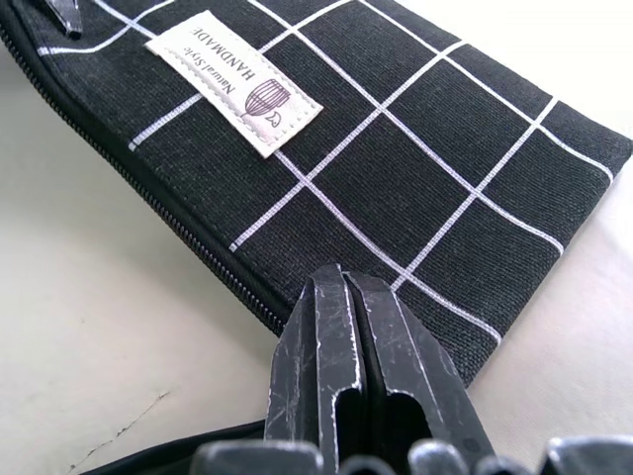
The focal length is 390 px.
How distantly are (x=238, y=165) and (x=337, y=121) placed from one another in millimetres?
35

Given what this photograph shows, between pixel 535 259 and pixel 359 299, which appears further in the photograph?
pixel 535 259

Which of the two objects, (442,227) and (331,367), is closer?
(331,367)

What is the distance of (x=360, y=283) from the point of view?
0.273ft

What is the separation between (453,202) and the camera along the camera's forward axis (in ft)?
0.39

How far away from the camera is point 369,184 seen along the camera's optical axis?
118 mm

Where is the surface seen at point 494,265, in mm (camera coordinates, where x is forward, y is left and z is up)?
(113, -53, -8)

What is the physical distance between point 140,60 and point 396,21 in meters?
0.10

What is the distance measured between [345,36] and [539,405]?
0.14m

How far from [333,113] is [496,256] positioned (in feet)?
0.22

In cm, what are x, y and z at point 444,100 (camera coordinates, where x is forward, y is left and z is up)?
(13.5, -4.6, 4.7)

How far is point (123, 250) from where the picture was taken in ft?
0.42

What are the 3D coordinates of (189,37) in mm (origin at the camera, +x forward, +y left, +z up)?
(130, 41, 67)

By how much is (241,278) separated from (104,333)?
0.05m

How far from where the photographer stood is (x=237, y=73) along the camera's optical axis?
0.13 m

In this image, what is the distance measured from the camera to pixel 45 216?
132 millimetres

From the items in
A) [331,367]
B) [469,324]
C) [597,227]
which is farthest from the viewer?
[597,227]

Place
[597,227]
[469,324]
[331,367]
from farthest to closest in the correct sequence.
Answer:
[597,227] → [469,324] → [331,367]

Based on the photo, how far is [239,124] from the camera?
120mm

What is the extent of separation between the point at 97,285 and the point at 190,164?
0.05 m

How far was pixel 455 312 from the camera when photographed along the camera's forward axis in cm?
10.6

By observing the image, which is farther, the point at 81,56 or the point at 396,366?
the point at 81,56

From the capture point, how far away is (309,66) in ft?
0.43
